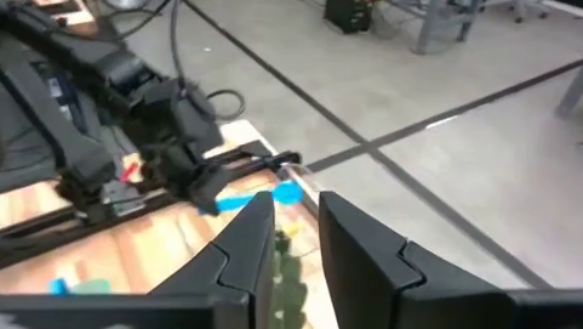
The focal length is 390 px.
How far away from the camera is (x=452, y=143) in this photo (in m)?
2.41

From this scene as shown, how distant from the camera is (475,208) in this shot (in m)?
2.02

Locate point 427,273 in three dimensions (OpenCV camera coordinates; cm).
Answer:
(2.2, 1.7, 6.5)

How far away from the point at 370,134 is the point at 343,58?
3.309 ft

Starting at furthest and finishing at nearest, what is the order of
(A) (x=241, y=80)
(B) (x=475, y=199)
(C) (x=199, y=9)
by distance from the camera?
(C) (x=199, y=9), (A) (x=241, y=80), (B) (x=475, y=199)

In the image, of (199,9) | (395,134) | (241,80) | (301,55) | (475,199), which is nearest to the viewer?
(475,199)

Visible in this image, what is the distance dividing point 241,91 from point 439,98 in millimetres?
1375

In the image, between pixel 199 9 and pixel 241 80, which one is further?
pixel 199 9

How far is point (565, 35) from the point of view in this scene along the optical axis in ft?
12.52

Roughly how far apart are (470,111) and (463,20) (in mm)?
1184

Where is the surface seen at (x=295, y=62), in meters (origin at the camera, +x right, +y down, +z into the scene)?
(0.024, -0.800, 3.067)

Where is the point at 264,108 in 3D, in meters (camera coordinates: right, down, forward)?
(-0.177, -0.364, 2.545)

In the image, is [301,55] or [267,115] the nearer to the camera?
[267,115]

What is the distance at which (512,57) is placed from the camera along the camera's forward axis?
3.38 meters

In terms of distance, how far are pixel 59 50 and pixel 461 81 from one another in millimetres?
3007

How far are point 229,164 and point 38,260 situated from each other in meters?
0.40

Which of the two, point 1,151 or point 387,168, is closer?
point 1,151

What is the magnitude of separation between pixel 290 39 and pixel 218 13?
2.891ft

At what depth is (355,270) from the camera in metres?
0.08

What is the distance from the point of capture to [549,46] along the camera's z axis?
11.798 feet

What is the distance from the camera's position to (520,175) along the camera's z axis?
2.24m

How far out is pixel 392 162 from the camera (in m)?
2.23

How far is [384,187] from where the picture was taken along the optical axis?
6.808 ft
